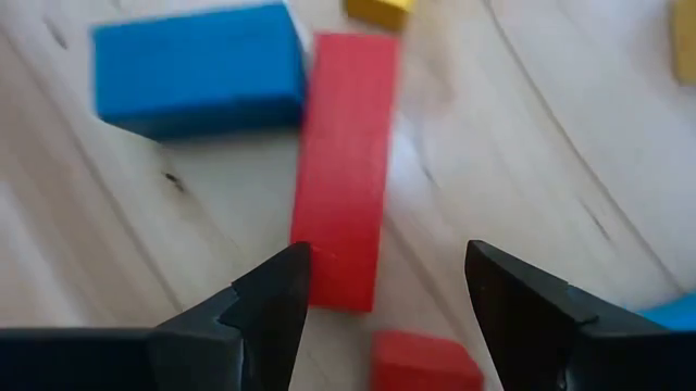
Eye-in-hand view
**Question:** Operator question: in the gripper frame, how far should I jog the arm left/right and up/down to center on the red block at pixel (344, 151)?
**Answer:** Left by 1.3 centimetres, up by 3.0 centimetres.

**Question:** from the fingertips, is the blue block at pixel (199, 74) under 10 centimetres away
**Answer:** Yes.

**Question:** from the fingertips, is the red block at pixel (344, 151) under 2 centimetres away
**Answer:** No.

